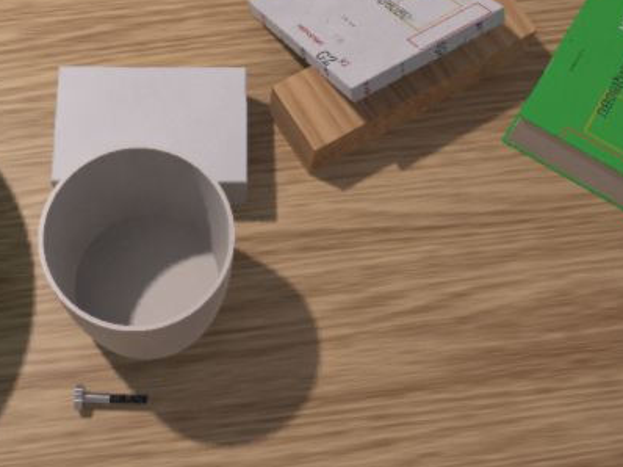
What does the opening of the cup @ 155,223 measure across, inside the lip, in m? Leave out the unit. 0.080
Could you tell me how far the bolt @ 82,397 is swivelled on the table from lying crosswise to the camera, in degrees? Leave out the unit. 0
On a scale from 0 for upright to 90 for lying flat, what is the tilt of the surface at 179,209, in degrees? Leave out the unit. 6
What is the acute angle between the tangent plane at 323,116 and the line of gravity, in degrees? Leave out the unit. 90
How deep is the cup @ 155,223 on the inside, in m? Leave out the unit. 0.078
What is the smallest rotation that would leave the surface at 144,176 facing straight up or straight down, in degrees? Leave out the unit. 88
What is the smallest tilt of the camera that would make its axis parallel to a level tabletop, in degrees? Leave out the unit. 71
